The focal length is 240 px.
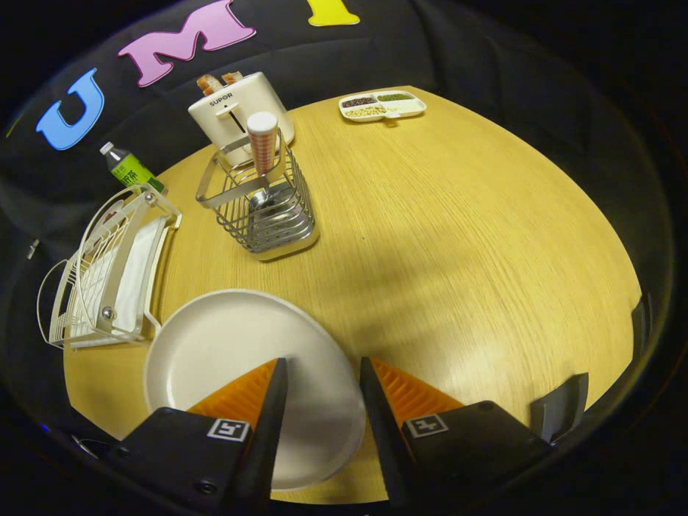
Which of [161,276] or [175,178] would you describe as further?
[175,178]

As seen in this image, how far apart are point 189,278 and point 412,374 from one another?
0.258 meters

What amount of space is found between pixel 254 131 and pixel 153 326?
27.3 centimetres

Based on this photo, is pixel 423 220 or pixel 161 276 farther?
pixel 161 276

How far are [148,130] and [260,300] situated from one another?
695 mm

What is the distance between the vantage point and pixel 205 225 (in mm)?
285

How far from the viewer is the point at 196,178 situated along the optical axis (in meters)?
0.382

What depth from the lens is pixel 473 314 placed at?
150 mm

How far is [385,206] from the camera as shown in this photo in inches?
8.82

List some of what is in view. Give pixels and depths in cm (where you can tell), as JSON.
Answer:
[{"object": "wire basket", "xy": [262, 205]}, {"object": "white wire dish rack", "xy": [104, 275]}, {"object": "round white plate", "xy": [230, 352], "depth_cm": 16.9}, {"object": "white toaster", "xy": [237, 109], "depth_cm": 24.1}, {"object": "wooden table", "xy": [449, 234], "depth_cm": 19.1}, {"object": "divided snack tray", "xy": [382, 105], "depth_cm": 33.3}]

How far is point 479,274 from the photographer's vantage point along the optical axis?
16.6 cm

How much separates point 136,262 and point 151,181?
0.685 ft

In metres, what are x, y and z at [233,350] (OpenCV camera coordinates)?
(-0.090, 0.087, 0.170)

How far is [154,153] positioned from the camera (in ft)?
1.564

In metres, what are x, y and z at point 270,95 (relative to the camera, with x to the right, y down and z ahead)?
(-0.099, -0.273, 0.261)

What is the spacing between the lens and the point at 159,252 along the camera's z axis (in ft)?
0.823

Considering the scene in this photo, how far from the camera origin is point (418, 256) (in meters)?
0.187

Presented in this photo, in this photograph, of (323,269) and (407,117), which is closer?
(323,269)
